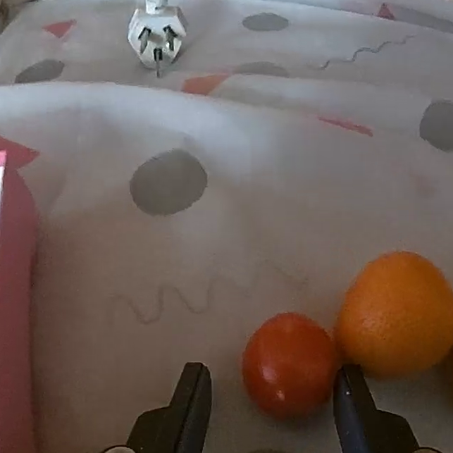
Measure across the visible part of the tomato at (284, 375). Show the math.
Actual span: about 2.9 cm
Edge pixels: (269, 415), (308, 318)
Span in the image = sqrt((308 - 269)^2 + (415 - 318)^2) = 105 px
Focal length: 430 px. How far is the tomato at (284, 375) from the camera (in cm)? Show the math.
Distance = focal length * actual span / span in the image = 430 * 2.9 / 105 = 11.9 cm
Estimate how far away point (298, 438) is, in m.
0.12
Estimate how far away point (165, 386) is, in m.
0.12
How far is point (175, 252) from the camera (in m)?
0.15
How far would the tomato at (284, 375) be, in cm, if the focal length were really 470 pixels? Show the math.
Distance = focal length * actual span / span in the image = 470 * 2.9 / 105 = 13.0 cm
